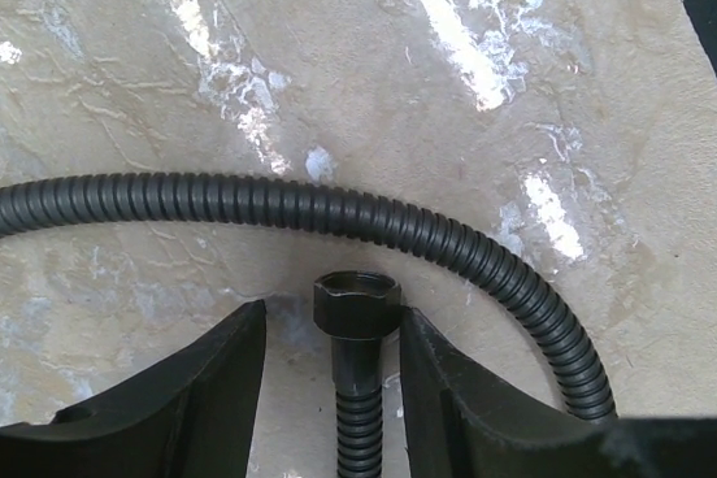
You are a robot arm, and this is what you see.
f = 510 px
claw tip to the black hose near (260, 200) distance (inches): 1.5
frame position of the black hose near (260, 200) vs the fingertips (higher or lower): higher
